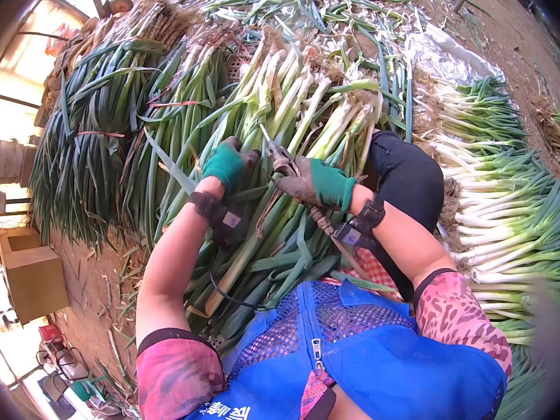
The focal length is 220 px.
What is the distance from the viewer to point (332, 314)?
24.6 cm

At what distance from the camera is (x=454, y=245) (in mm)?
486

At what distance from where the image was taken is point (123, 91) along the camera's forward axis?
45.8 centimetres

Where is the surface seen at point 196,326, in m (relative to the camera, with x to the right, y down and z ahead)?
(-0.157, 0.218, 0.339)

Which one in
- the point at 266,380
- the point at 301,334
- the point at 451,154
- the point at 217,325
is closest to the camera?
the point at 266,380

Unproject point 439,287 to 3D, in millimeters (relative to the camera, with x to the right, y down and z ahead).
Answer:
(217, 104, 218)

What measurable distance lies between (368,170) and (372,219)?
0.343m

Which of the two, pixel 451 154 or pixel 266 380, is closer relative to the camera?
pixel 266 380

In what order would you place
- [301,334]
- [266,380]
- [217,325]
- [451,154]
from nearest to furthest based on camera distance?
[266,380] → [301,334] → [217,325] → [451,154]

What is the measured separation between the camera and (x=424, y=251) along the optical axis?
0.275 metres

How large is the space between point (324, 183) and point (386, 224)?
118 mm

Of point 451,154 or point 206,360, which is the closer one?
point 206,360

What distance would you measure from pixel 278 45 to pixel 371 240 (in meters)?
0.657

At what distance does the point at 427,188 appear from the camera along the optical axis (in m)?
0.337

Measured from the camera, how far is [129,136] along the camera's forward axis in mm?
526

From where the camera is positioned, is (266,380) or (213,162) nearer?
(266,380)

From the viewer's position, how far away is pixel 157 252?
0.267 meters

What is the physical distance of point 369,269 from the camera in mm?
409

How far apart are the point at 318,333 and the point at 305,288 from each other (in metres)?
0.134

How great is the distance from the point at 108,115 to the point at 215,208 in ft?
1.667

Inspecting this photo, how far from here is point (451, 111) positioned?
2.111 ft

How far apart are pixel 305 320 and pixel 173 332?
0.527 ft

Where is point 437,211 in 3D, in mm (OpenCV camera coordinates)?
(324, 0, 359)
